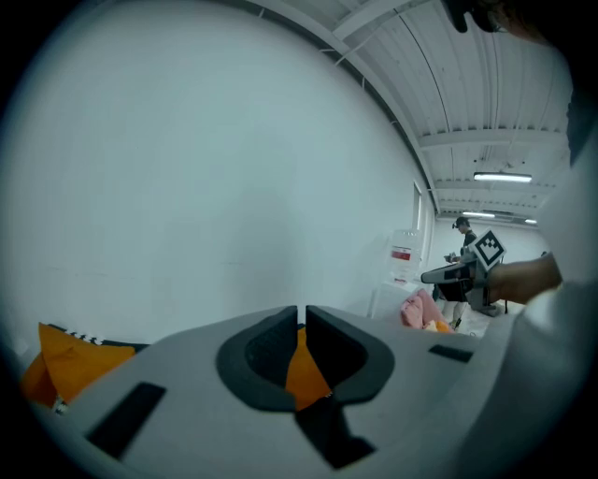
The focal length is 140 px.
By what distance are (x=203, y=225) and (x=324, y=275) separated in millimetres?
661

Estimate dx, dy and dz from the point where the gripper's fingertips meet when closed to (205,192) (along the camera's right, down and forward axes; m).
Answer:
(-0.337, -0.215, 0.312)

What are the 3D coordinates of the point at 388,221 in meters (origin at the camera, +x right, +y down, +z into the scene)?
(0.877, -0.175, 1.269)

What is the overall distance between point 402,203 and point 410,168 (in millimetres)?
854

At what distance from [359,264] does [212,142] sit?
1.12 metres

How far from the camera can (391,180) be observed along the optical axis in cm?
126.1

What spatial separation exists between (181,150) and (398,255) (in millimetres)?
1481

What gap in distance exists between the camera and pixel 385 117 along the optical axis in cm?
118.8

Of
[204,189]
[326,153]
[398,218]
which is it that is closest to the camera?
[204,189]

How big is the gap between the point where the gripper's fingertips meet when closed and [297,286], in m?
0.62

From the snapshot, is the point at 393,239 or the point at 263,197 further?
the point at 393,239

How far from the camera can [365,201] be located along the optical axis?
986 mm

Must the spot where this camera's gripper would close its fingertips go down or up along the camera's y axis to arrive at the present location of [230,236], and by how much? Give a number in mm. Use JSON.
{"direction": "up", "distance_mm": 63}

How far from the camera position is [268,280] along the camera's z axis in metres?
0.60

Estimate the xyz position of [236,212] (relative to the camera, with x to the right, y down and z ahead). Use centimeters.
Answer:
(-23.7, -9.7, 49.7)

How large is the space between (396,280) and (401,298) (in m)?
0.17

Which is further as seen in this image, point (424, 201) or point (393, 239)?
point (424, 201)

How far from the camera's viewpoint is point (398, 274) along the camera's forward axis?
3.426 ft

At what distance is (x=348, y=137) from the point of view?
2.672 feet

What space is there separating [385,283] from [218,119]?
150.5cm

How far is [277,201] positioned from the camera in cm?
58.6

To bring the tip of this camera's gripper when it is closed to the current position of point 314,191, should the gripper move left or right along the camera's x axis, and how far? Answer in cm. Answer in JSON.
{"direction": "right", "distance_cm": 6.4}

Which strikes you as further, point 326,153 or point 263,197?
point 326,153

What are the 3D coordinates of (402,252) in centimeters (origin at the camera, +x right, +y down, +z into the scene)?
(84.4, 11.1, 101.8)

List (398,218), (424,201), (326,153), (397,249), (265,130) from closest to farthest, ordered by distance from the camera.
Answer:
1. (265,130)
2. (326,153)
3. (397,249)
4. (398,218)
5. (424,201)

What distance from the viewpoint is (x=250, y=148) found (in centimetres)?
48.9

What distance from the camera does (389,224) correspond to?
129.0 centimetres
